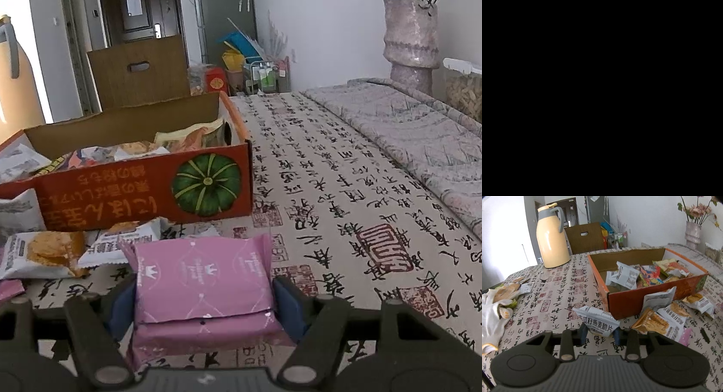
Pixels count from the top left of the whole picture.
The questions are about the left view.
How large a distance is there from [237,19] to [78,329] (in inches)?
127.16

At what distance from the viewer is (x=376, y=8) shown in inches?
33.43

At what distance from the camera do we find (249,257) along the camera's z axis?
0.134 m

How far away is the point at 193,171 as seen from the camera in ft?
0.847

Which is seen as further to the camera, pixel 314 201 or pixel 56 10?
pixel 56 10

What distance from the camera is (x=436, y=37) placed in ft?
1.717

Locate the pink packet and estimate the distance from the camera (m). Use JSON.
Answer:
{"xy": [203, 274], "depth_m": 0.126}

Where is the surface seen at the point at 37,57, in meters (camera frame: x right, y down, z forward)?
(-1.766, -1.265, 2.221)

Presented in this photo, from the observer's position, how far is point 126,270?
0.232 meters

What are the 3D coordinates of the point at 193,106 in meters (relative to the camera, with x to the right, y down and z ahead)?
(-0.067, -0.131, 0.451)

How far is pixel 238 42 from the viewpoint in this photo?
2545 millimetres

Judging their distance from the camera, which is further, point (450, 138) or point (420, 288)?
point (450, 138)

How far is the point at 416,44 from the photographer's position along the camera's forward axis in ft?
1.750

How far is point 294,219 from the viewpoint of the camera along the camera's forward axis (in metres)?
0.280

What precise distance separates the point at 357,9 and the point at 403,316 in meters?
1.202

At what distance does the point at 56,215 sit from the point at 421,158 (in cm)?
42.2

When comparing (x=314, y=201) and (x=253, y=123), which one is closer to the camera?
(x=314, y=201)

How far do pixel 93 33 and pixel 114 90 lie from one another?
3395mm
